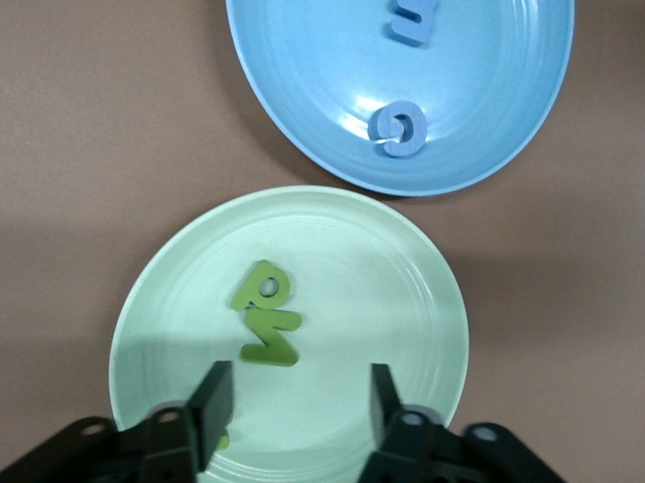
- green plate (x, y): [423, 302]
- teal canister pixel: can't see any teal canister
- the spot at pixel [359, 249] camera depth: 0.234 m
